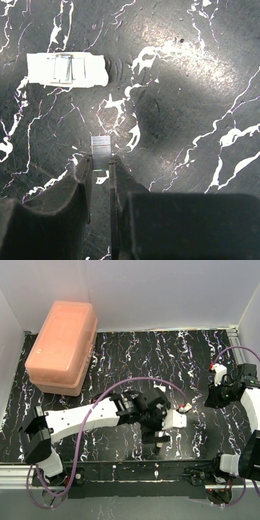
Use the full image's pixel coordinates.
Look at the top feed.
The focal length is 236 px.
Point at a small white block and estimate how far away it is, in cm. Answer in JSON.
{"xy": [67, 70], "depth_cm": 22.2}
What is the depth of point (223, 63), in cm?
20.2
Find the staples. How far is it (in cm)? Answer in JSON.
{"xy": [101, 150], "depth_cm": 14.5}
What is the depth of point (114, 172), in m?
0.109
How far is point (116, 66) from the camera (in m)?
0.223
